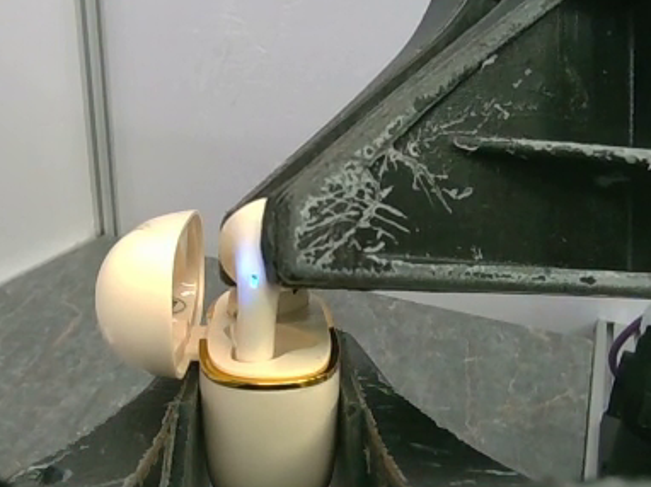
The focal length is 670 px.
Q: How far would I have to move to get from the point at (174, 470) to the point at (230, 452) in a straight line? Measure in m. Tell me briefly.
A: 0.022 metres
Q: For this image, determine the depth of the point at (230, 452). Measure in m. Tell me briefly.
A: 0.102 metres, roughly.
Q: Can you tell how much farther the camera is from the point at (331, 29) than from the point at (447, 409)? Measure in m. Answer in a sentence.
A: It's 0.181 metres deeper.
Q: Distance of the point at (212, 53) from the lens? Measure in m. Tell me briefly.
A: Around 0.893 metres.
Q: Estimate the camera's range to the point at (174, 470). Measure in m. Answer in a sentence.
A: It's roughly 0.080 metres from the lens.
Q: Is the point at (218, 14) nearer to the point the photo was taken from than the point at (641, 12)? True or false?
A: False
